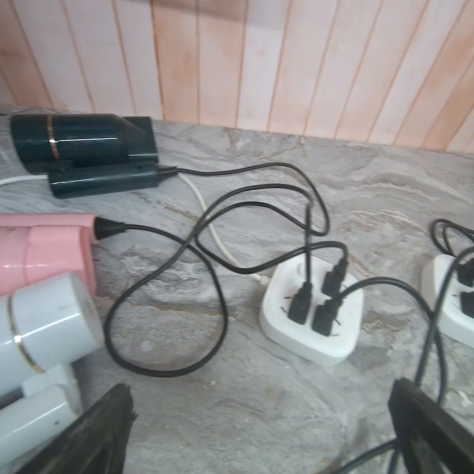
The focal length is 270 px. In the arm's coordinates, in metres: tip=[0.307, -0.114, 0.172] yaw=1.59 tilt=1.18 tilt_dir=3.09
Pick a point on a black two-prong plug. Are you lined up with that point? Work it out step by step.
Black two-prong plug: pixel (325, 315)
Spot straight below the gripper: (230, 442)
Gap right in the picture ≈ 0.077 m
Gap up in the picture ≈ 0.087 m
Picture right, in the arm's axes = (cos(yaw), sin(yaw)) = (cos(1.59), sin(1.59)) = (-0.019, 1.000)
Picture up, in the arm's axes = (-sin(yaw), cos(yaw)) = (-1.000, -0.019)
Move = gap right * picture right + gap up * picture up = 0.077 * (-0.019, 1.000) + 0.087 * (-1.000, -0.019) = (-0.088, 0.075) m
Target = tip + move = (0.307, -0.114) + (-0.088, 0.075) = (0.219, -0.039) m
Distance to move = sqrt((-0.088)^2 + 0.075^2) = 0.116 m
Lined up (within 0.02 m)? 0.116 >= 0.02, so no
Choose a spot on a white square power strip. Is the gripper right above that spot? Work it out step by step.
White square power strip: pixel (325, 349)
Spot straight below the gripper: (230, 442)
Gap right in the picture ≈ 0.077 m
Gap up in the picture ≈ 0.062 m
Picture right, in the arm's axes = (cos(yaw), sin(yaw)) = (cos(1.59), sin(1.59)) = (-0.019, 1.000)
Picture up, in the arm's axes = (-sin(yaw), cos(yaw)) = (-1.000, -0.019)
Move = gap right * picture right + gap up * picture up = 0.077 * (-0.019, 1.000) + 0.062 * (-1.000, -0.019) = (-0.063, 0.076) m
Target = tip + move = (0.307, -0.114) + (-0.063, 0.076) = (0.244, -0.038) m
Distance to move = sqrt((-0.063)^2 + 0.076^2) = 0.099 m
Lined up (within 0.02 m)? 0.099 >= 0.02, so no
